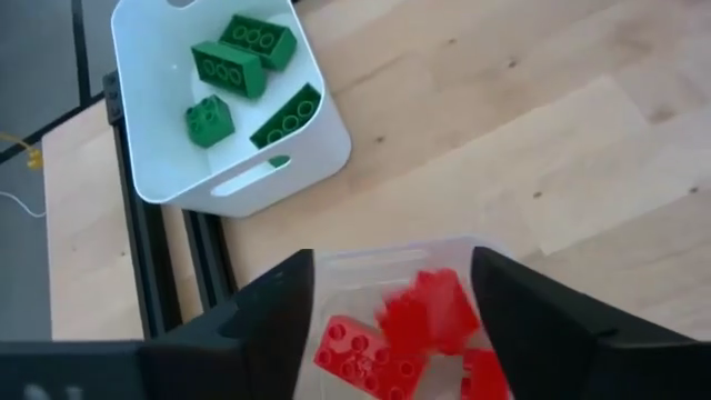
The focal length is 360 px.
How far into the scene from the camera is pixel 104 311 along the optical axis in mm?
309

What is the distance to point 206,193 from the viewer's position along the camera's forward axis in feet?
0.804

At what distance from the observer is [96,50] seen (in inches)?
64.51

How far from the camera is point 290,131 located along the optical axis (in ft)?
0.900

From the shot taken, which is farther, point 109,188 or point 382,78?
point 109,188

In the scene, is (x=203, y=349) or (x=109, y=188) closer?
(x=203, y=349)

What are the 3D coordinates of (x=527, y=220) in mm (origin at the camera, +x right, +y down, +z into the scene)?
(115, 12, 245)

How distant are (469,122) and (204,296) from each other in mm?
243

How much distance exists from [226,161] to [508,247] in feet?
0.791

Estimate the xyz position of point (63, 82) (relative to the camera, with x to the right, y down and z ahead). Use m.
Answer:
(-1.351, -0.552, 1.630)

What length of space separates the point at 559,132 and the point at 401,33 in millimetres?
153

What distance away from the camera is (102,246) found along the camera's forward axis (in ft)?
1.076

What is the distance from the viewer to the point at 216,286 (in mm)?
278

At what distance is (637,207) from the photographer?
0.756 ft

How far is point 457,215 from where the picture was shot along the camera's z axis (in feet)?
0.845

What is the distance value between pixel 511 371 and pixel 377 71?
270 millimetres

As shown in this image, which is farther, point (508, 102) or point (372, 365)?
point (508, 102)

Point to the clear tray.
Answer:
[368, 272]
